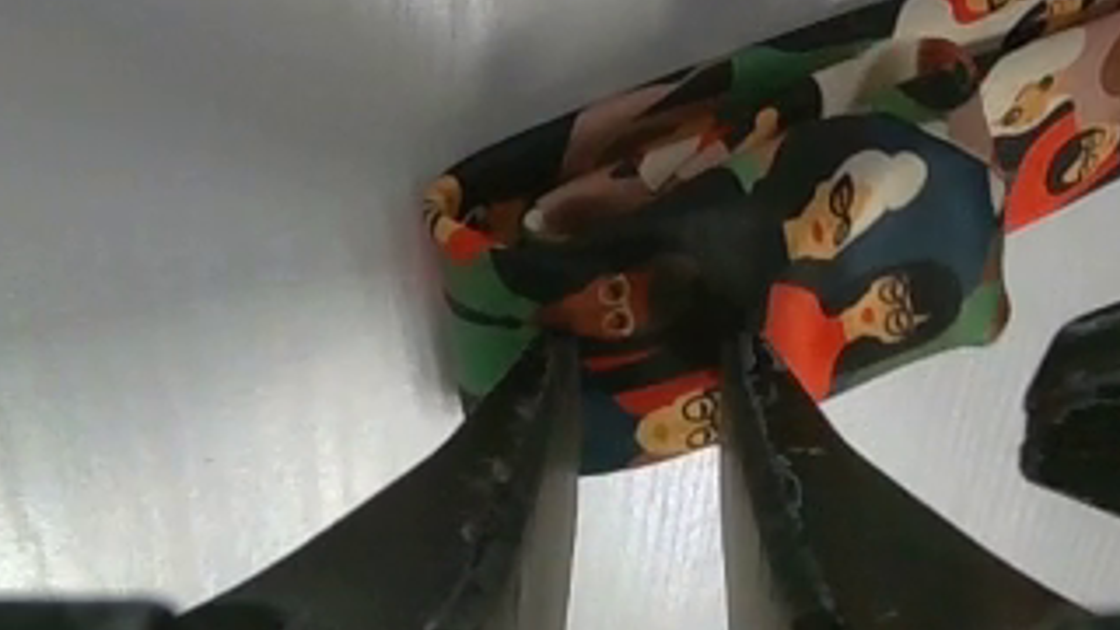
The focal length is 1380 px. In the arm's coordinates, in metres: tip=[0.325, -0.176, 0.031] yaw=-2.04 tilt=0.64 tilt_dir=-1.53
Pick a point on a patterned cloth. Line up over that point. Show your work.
Patterned cloth: at (813, 187)
Where the gripper would land: (623, 334)
Error right in the image ≈ 0.022 m
Error up in the image ≈ 0.012 m
Image right, in the arm's axes = (cos(yaw), sin(yaw)) = (cos(-2.04), sin(-2.04)) = (-0.452, -0.892)
Image up, in the arm's axes = (-sin(yaw), cos(yaw)) = (0.892, -0.452)
Move = error right × image right + error up × image up = 0.022 × (-0.452, -0.892) + 0.012 × (0.892, -0.452) = (0.001, -0.025) m
Target = tip + move = (0.325, -0.176) + (0.001, -0.025) = (0.326, -0.201) m
Length of the move = √(0.001² + (-0.025)²) = 0.025 m
Already lined up (within 0.02 m)? 0.025 ≥ 0.02, so no
